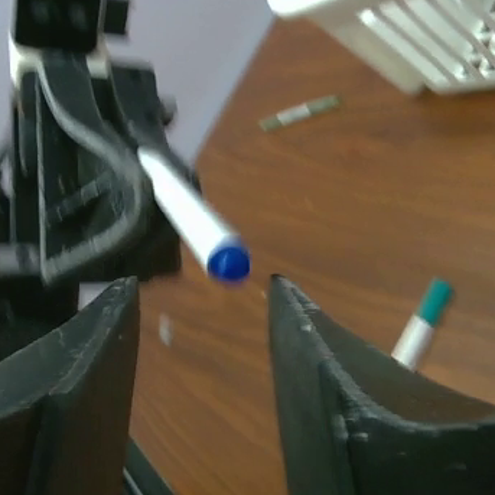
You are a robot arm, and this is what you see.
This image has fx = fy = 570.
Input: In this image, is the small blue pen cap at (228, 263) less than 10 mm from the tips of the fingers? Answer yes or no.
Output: No.
